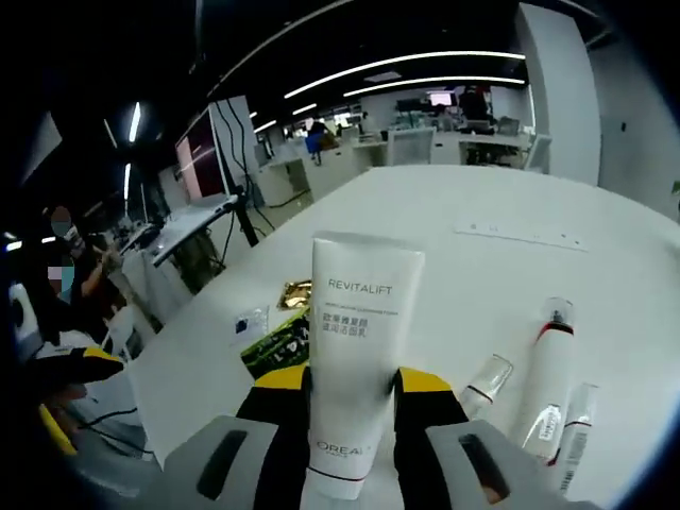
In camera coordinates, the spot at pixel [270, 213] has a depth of 346.2 centimetres.
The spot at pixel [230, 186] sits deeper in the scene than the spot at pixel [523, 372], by 31.8 centimetres.
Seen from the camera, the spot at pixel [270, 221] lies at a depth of 311.3 centimetres.
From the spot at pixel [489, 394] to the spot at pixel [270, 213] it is 376.6 centimetres.
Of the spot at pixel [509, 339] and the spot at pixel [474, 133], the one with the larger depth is the spot at pixel [474, 133].
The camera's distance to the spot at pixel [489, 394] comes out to 13.1 centimetres.
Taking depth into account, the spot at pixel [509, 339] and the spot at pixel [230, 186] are 61.6 centimetres apart.
